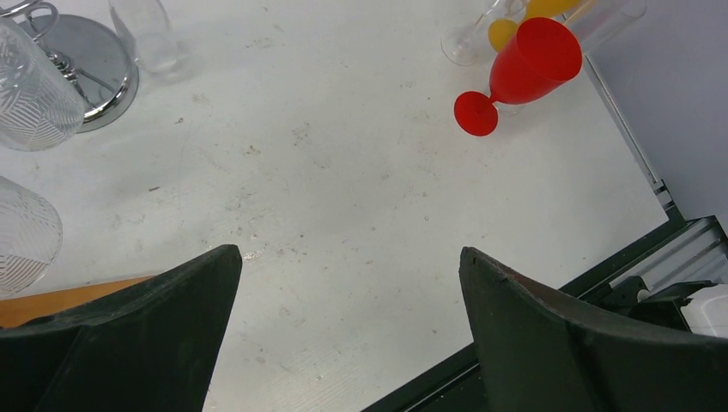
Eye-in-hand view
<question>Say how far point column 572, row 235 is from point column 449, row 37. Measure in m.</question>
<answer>Point column 449, row 37 lies at a distance from point column 572, row 235 of about 0.365 m.</answer>
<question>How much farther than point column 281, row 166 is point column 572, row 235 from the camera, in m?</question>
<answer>Point column 572, row 235 is more remote from the camera than point column 281, row 166 by 0.081 m.</answer>
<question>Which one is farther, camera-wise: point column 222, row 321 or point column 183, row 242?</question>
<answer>Ranking point column 222, row 321 and point column 183, row 242 by depth, the farther comes out as point column 183, row 242.</answer>
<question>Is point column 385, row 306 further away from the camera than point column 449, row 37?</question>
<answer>No</answer>
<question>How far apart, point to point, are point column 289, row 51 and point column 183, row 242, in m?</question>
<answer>The actual distance between point column 289, row 51 and point column 183, row 242 is close to 0.298 m.</answer>
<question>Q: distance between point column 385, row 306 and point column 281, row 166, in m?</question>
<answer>Taking depth into account, point column 385, row 306 and point column 281, row 166 are 0.226 m apart.</answer>
